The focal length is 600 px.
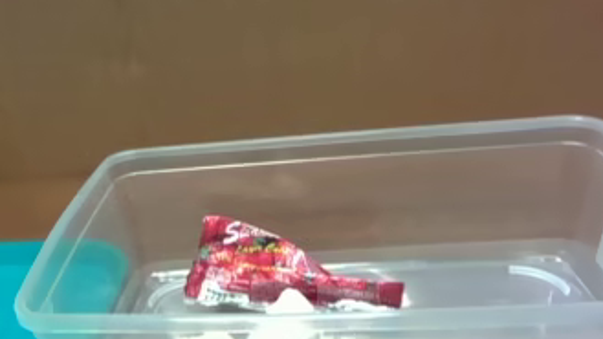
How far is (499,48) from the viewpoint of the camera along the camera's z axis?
0.595m

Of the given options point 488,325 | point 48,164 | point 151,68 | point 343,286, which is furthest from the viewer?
point 48,164

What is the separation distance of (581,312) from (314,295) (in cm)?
16.8

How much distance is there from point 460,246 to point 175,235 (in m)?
0.201

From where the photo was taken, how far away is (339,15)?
575mm

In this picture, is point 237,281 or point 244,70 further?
point 244,70

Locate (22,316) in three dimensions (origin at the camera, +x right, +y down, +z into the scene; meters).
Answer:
(-0.122, 0.064, 0.242)

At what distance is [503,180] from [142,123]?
1.188ft

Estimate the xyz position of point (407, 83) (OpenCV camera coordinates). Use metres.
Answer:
(0.099, -0.083, 0.607)

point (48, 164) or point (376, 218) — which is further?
point (48, 164)

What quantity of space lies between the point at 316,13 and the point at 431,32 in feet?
0.354

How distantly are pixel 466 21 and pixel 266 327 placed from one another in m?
0.428

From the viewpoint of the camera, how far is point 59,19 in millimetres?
562

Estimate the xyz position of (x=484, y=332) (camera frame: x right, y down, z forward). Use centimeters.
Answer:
(6.8, 6.3, 24.2)

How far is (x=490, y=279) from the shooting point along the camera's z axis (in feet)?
1.391

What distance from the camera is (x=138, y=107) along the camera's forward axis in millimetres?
606

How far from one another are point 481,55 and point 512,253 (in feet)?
0.751

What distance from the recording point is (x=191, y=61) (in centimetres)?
58.7

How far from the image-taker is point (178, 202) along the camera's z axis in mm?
412

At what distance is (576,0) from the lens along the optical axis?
1.901 feet

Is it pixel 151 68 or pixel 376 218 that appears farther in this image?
pixel 151 68

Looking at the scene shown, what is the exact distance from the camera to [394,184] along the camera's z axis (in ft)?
1.368

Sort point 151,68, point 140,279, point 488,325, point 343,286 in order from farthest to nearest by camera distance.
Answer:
point 151,68
point 140,279
point 343,286
point 488,325
